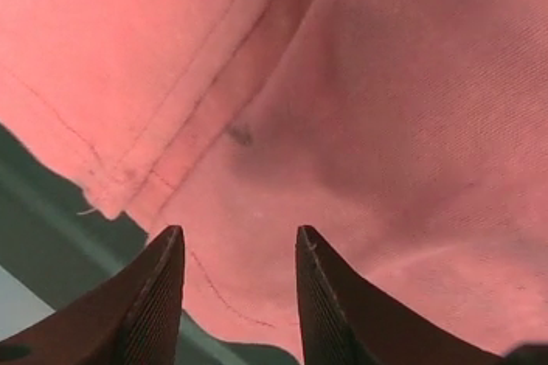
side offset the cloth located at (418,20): 4.0 cm to the right.
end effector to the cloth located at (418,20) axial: 2.9 cm.
